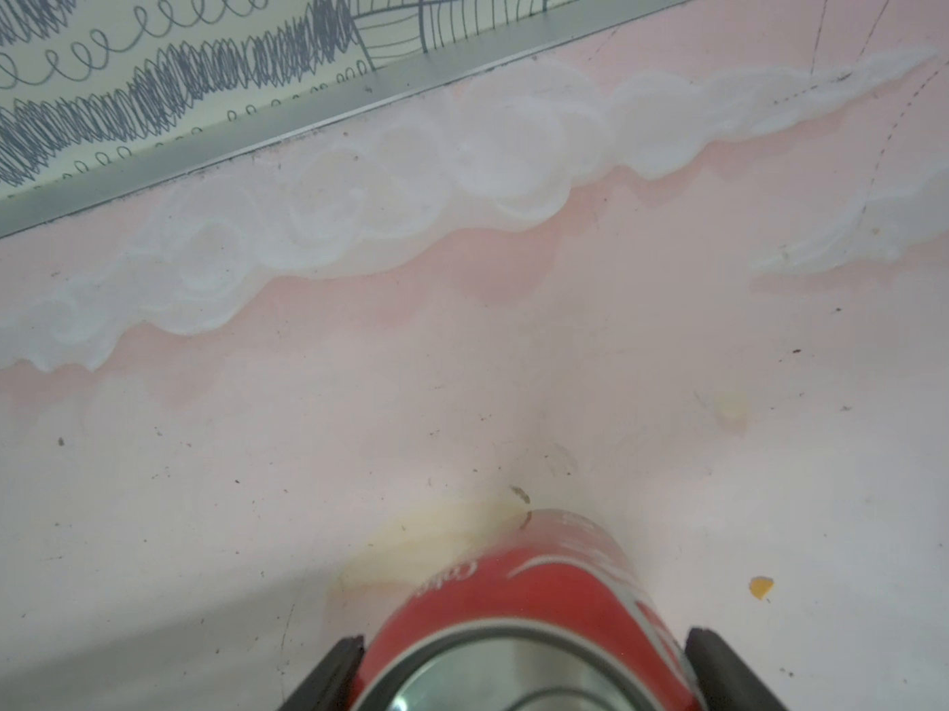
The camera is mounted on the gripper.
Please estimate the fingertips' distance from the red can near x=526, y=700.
Approx. 1.2 in.
